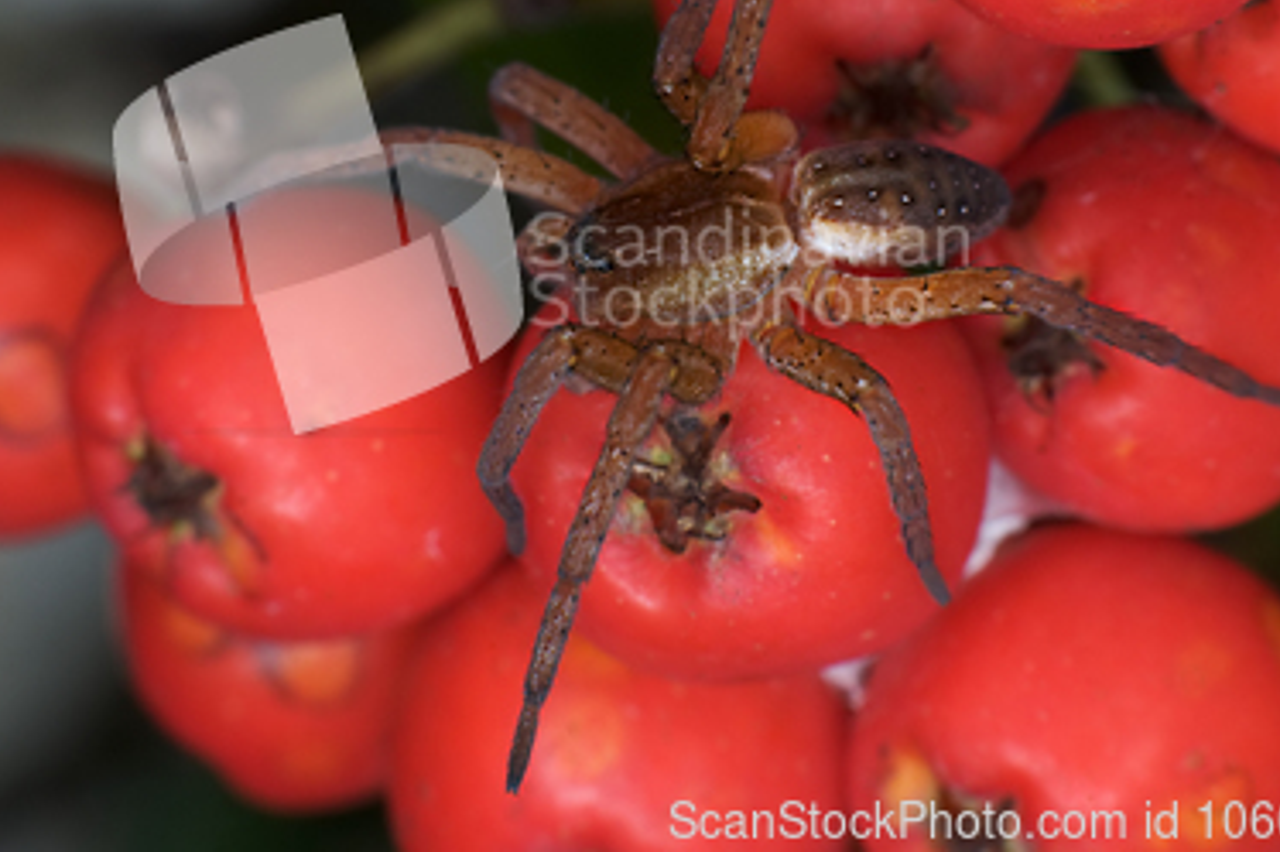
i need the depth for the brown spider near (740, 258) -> 4.7 cm.
